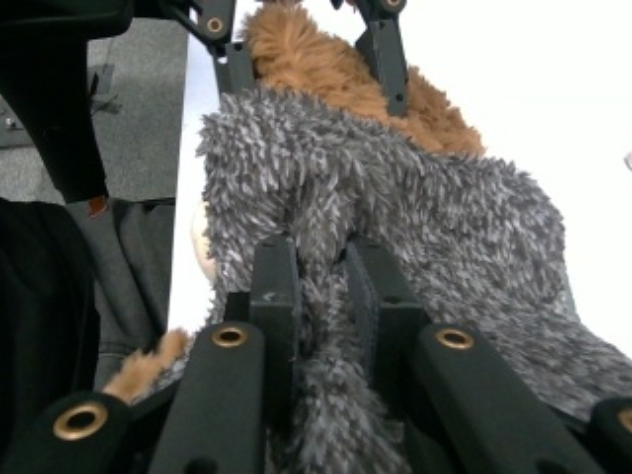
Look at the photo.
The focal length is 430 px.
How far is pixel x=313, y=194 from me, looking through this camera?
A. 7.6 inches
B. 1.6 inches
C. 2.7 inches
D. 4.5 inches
D
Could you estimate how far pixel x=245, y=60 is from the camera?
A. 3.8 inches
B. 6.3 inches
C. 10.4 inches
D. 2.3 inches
B
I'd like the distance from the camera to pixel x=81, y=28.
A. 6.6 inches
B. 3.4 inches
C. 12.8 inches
C
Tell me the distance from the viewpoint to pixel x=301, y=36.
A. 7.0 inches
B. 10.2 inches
A
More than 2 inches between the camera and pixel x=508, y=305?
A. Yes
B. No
A
